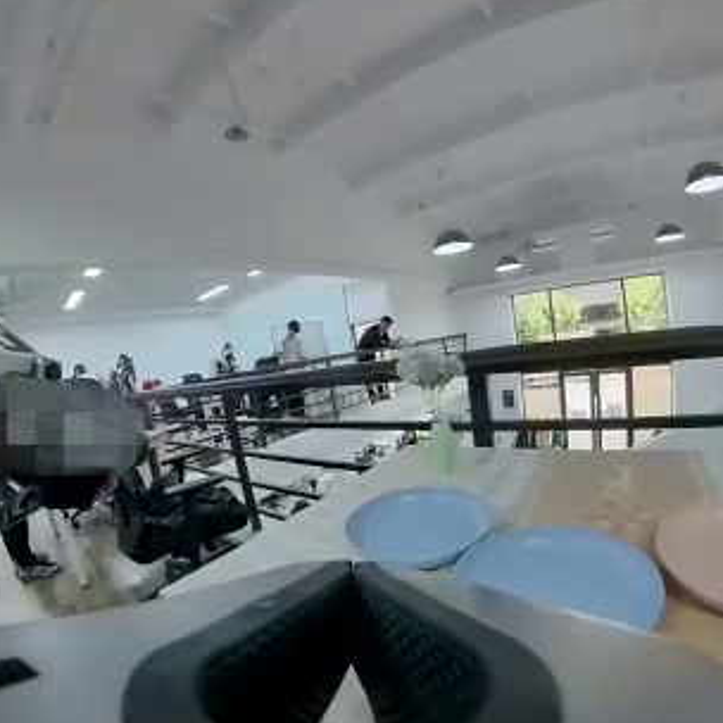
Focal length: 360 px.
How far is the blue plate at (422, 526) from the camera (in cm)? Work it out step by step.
Physical size ≈ 23.4 cm
Edges: (348, 529), (488, 529)
Size in the image = 488 − 348 = 140 px
Distance from the camera = focal length × physical size ÷ size in the image = 360 × 23.4 ÷ 140 = 60.2 cm
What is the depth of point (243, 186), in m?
3.63
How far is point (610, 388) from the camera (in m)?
4.90
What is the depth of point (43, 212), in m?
2.29
